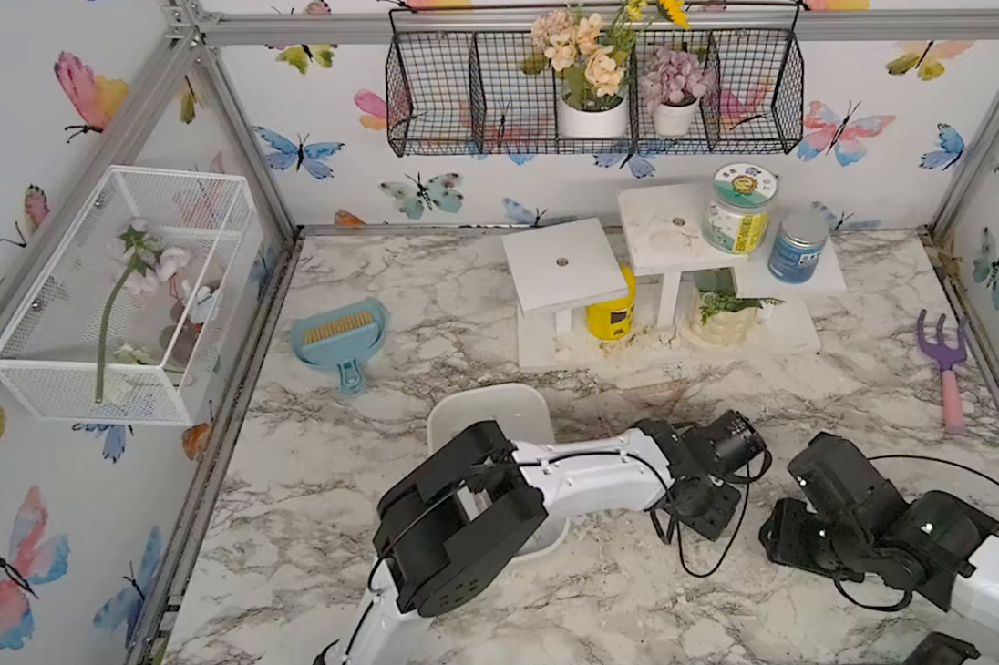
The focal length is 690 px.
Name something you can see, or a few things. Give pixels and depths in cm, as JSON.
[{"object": "green lid jar", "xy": [737, 217], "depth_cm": 83.9}, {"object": "white tiered display stand", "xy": [645, 276], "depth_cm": 88.5}, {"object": "purple flower pot plant", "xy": [674, 82], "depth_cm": 91.2}, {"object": "beige flower pot plant", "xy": [587, 57], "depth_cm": 81.8}, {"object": "teal dustpan brush", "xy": [329, 341], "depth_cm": 105.9}, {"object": "purple pink garden fork", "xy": [947, 358], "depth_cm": 106.3}]
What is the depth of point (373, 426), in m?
0.990
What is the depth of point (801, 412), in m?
1.006
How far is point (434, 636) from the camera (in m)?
0.816
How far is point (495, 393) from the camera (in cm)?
95.1
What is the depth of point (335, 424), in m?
0.993
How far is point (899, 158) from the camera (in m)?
1.157
